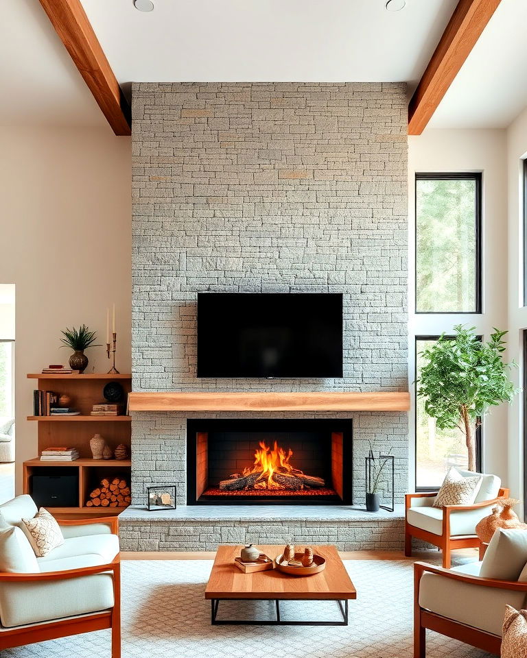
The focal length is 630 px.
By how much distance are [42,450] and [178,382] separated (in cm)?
164

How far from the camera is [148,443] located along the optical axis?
18.3ft

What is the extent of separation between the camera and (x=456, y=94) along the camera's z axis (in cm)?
548

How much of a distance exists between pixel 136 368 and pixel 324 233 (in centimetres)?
206

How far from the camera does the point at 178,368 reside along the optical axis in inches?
219

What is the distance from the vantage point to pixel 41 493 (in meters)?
5.78

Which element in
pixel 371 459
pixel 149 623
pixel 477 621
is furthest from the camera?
pixel 371 459

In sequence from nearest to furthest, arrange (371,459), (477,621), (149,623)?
(477,621) < (149,623) < (371,459)

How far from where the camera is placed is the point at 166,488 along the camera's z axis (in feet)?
18.1

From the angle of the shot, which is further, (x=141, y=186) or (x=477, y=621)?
(x=141, y=186)

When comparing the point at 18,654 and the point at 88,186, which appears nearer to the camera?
the point at 18,654

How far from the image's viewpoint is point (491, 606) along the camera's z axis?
3.01 m

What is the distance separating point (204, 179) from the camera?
220 inches

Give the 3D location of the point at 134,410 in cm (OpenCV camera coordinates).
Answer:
(-111, 70, 542)

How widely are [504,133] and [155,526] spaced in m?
4.99

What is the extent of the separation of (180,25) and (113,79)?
106cm

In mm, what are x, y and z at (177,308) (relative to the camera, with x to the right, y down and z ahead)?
(-765, -186, 5562)

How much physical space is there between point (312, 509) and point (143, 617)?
2.01 m

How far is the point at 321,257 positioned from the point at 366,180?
0.80 metres

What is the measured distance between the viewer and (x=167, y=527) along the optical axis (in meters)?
5.19

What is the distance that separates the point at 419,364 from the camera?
620cm

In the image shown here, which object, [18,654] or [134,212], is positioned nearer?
[18,654]

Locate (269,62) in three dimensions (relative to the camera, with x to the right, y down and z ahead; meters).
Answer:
(0.05, -2.19, 5.14)
